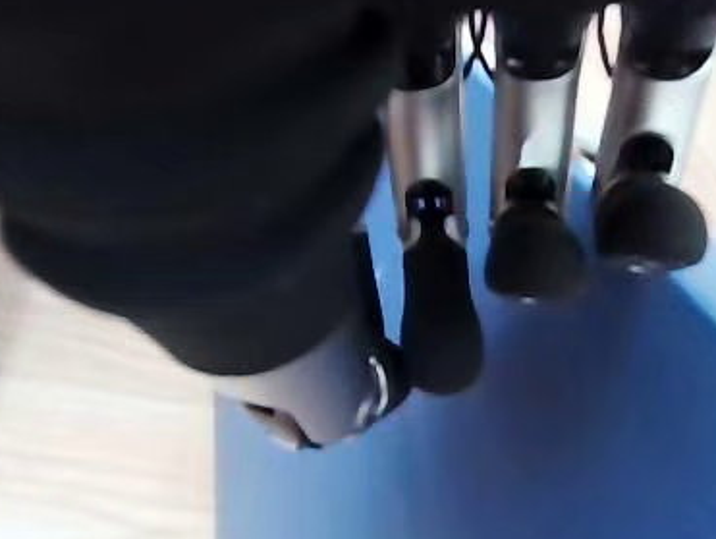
Which one is farther, camera-wise: the spot at pixel x=317, y=290 or the spot at pixel x=682, y=273? Answer in a sentence. Answer: Measured from the camera, the farther of the spot at pixel x=317, y=290 and the spot at pixel x=682, y=273 is the spot at pixel x=682, y=273.
Need to know if the spot at pixel x=394, y=74 is further from the camera than the spot at pixel x=659, y=111. Answer: No.
From where the camera is, is the spot at pixel x=412, y=250 the more distant one compared to the spot at pixel x=359, y=105? Answer: Yes.
Checking: how far is the spot at pixel x=20, y=60 from my camera right now (millimeters)? Answer in a sentence. Answer: The camera sees the spot at pixel x=20, y=60 at a depth of 51 millimeters.
For the log: distance between the spot at pixel x=317, y=290 and the spot at pixel x=20, y=60 (millimeters)? Answer in a sentence. Answer: The 3D distance between the spot at pixel x=317, y=290 and the spot at pixel x=20, y=60 comes to 38 millimeters.
Estimate the distance that separates the spot at pixel x=412, y=250 and the spot at pixel x=659, y=111. [millimeters] Answer in a sentence. Answer: In the real scene, the spot at pixel x=412, y=250 and the spot at pixel x=659, y=111 are separated by 53 millimeters, point to point.
Estimate, in the real 3D scene, the distance from the spot at pixel x=394, y=74 to the spot at pixel x=682, y=273. [millimeters] Answer in a sentence. Answer: As the crow flies, the spot at pixel x=394, y=74 to the spot at pixel x=682, y=273 is 87 millimeters.
